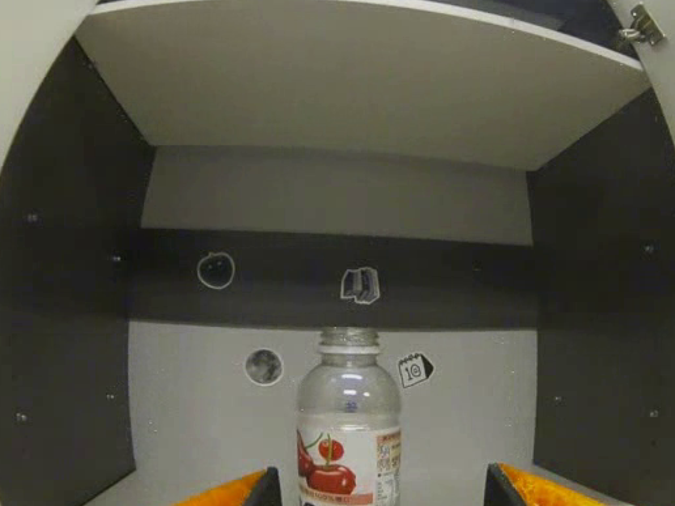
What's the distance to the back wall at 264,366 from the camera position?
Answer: 42.7 centimeters
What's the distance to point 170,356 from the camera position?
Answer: 41.9 centimeters
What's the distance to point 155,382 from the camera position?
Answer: 41.1 centimeters
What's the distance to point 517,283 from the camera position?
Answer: 47.5 centimeters
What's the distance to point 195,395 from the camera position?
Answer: 41.3 centimeters
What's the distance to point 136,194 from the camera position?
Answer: 42.9 centimeters
